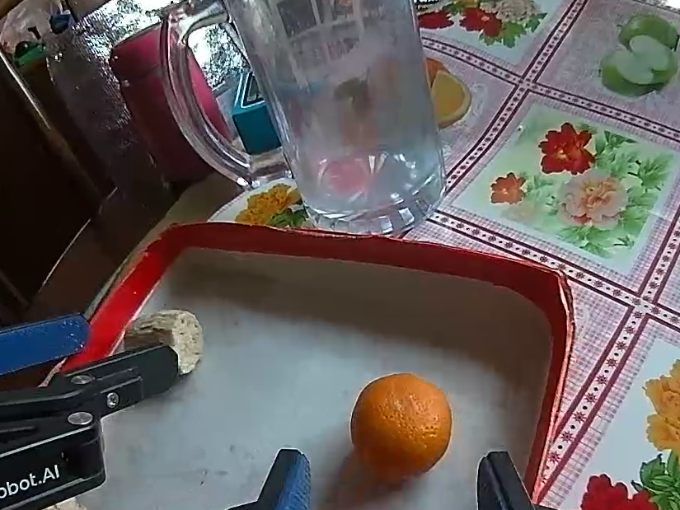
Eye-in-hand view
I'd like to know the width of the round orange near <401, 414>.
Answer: approx. 3 cm
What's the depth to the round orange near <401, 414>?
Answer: approx. 16 cm
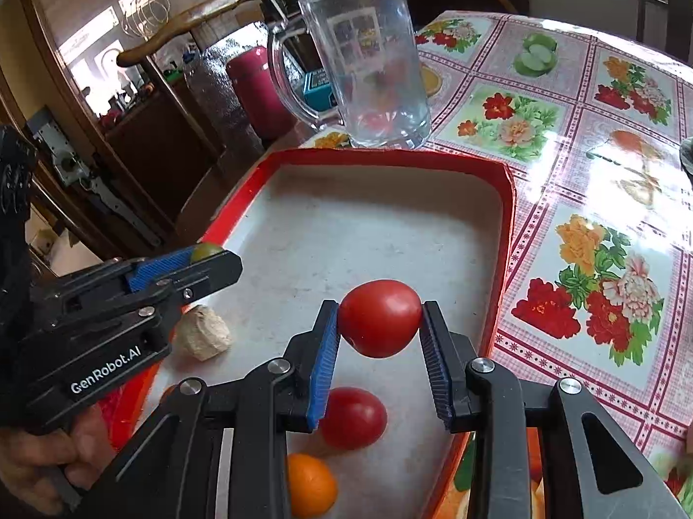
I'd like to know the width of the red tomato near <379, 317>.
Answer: approx. 3 cm
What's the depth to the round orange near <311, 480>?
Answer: approx. 9 cm
